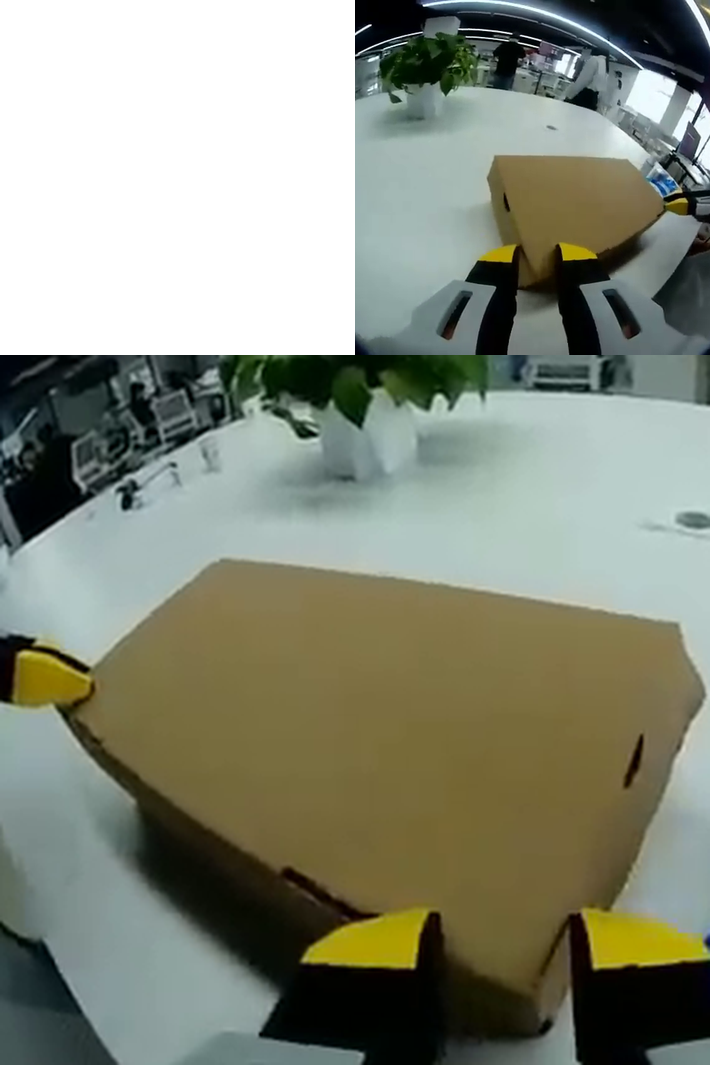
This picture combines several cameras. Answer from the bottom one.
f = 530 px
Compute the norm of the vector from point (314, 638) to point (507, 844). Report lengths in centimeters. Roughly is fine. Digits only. 14
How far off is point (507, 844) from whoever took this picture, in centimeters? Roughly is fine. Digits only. 14
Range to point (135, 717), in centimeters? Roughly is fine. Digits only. 24
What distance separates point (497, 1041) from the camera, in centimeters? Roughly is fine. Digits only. 17
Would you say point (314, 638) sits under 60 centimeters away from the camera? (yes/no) yes
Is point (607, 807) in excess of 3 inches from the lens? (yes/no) yes
